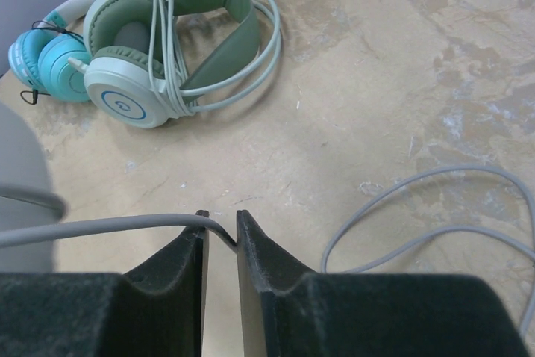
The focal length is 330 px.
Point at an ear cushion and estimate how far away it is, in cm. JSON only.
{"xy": [60, 77], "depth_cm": 39.8}
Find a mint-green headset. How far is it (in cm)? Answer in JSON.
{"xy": [139, 84], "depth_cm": 32.0}
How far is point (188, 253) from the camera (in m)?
0.092
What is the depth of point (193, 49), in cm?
41.4
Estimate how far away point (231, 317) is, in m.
0.306
